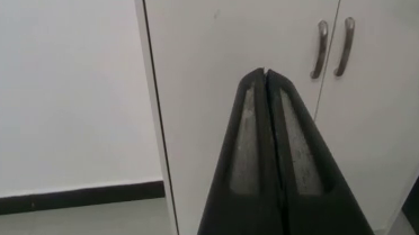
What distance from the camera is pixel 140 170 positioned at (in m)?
1.038

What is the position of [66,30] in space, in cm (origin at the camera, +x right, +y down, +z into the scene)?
(-28.2, -17.6, 74.1)

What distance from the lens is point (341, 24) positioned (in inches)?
19.93

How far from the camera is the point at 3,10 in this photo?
2.301 feet

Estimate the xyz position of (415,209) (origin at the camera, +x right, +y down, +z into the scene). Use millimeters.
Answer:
(584, 263, 1009)

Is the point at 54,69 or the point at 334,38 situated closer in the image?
the point at 334,38

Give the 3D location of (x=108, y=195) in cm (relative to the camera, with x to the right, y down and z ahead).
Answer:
(-28.2, 21.8, 107.1)

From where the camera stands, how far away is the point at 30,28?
731mm

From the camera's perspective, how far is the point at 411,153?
722mm

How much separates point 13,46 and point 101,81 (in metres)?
0.184

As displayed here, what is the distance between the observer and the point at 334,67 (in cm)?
55.6

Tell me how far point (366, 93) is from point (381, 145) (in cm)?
15.5

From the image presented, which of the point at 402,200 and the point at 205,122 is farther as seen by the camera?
the point at 402,200

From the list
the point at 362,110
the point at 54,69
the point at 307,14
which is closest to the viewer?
the point at 307,14

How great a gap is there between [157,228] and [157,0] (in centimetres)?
74.8

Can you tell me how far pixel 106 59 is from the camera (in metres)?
0.793

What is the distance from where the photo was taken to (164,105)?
54.9 cm

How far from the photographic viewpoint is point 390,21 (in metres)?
0.513

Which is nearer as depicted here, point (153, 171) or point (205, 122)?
point (205, 122)

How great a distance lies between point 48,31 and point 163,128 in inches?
13.81

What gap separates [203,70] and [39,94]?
481 millimetres

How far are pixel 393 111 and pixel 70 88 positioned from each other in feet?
2.197

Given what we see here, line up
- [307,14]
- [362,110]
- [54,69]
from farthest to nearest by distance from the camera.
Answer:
[54,69] → [362,110] → [307,14]
